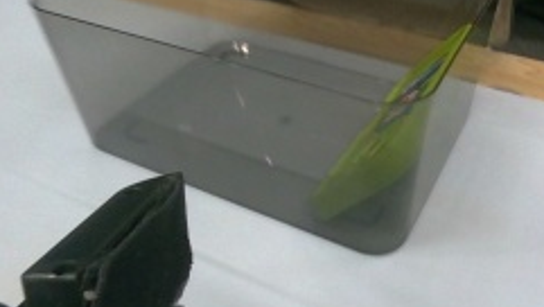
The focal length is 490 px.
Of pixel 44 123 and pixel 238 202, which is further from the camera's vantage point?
pixel 44 123

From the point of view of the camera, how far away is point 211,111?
0.826 feet

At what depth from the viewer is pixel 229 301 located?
0.240 meters

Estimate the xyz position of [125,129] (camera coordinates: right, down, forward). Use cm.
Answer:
(-8.6, -1.4, 30.6)

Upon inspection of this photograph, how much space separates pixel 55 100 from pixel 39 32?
0.121 meters

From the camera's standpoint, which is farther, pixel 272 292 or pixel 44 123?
pixel 44 123

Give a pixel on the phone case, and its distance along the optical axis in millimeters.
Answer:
(387, 127), 203 millimeters

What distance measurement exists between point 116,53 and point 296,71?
0.165 metres

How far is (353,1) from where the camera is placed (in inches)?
14.38

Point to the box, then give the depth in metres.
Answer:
[190,89], 0.250 metres

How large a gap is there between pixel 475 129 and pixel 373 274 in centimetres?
14.2

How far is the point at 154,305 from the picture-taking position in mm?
81

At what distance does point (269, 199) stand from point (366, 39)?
0.173m

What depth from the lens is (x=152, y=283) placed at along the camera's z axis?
0.080 meters

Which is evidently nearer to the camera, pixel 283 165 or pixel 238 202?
pixel 283 165

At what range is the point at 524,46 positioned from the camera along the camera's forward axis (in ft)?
5.119

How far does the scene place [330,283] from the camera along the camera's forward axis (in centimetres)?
24.2

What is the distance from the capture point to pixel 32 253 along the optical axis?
27.4cm

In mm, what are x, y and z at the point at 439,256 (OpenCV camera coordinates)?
(88, 54, 248)
